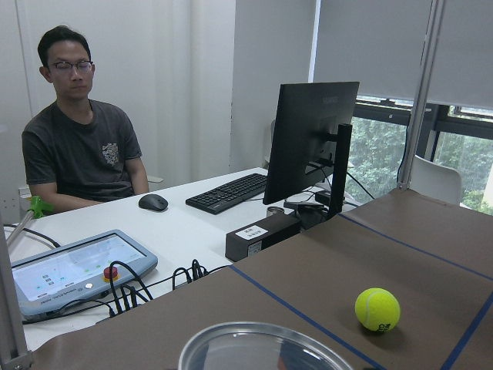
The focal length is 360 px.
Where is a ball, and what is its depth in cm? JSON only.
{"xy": [377, 308], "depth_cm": 55.3}
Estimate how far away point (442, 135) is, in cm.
238.2
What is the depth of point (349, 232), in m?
0.902
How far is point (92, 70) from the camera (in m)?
1.379
